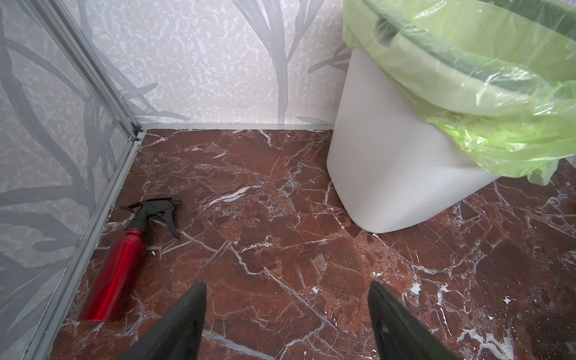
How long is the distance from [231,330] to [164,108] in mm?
484

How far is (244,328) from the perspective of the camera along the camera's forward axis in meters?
0.298

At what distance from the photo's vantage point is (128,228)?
330mm

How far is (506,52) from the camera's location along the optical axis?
284 mm

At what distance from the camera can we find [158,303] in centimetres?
30.7

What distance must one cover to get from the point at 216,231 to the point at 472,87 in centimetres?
37.9

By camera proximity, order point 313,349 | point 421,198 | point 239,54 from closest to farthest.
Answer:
point 421,198
point 313,349
point 239,54

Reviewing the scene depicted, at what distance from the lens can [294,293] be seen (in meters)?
0.328

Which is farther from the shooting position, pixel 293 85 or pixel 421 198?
pixel 293 85

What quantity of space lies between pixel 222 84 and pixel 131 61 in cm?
18.1

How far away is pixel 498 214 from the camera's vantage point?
1.429 ft

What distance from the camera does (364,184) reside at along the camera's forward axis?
1.014 ft

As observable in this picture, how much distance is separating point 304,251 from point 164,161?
355 millimetres

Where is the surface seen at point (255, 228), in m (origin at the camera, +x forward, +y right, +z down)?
(0.382, -0.060, 0.086)

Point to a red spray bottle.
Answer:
(114, 267)

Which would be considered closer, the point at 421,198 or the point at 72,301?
the point at 421,198

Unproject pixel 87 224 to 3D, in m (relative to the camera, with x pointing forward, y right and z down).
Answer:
(0.411, -0.407, 0.086)

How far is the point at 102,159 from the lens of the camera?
454mm
